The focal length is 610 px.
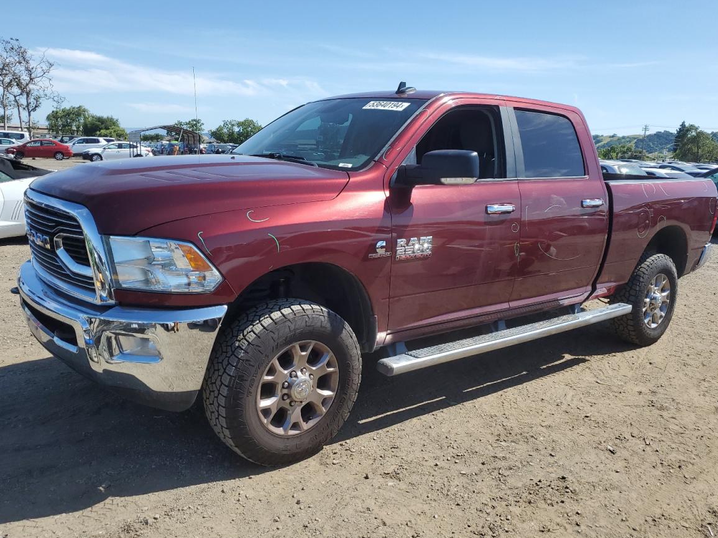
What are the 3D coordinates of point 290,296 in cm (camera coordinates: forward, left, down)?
(350, 39, 15)

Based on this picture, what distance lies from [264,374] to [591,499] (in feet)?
5.79

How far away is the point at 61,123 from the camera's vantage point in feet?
213

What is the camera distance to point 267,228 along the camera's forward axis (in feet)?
9.66

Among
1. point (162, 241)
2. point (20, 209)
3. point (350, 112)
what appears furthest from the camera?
point (20, 209)

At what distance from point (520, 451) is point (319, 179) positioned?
1945mm

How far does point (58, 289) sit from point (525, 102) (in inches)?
131

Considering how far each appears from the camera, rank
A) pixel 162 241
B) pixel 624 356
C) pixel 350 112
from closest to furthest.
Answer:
pixel 162 241 < pixel 350 112 < pixel 624 356

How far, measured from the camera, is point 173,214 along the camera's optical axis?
2.77 meters

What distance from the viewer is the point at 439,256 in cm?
364

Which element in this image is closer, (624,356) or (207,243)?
(207,243)

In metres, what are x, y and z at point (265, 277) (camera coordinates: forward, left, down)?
(3.25, 0.50, 0.04)

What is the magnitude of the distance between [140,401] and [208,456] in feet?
2.02

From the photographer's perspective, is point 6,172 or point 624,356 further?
point 6,172

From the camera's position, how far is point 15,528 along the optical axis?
265cm

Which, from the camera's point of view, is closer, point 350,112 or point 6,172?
point 350,112

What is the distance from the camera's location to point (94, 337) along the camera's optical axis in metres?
2.77

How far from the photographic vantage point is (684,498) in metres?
3.15

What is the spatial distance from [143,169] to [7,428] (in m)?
1.71

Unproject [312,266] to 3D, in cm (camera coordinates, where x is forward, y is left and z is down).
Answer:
(334, 25, -2)

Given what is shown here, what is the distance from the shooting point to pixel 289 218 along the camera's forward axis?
3.02m

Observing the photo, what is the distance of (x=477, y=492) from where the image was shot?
311 centimetres

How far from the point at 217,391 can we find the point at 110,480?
0.73m
